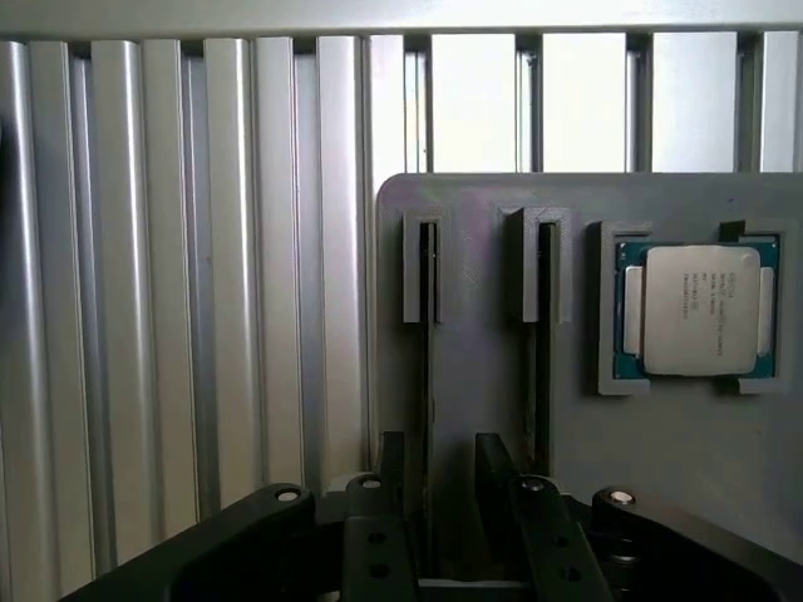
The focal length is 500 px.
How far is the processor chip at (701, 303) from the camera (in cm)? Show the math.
Actual span ≈ 4.3 cm
Opposite edges: (701, 246), (701, 375)
Apparent span = 375 − 246 = 129 px
Distance from the camera = focal length × actual span ÷ apparent span = 500 × 4.3 ÷ 129 = 16.7 cm
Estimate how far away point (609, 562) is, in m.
0.096
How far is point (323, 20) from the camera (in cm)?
17.9
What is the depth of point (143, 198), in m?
0.185
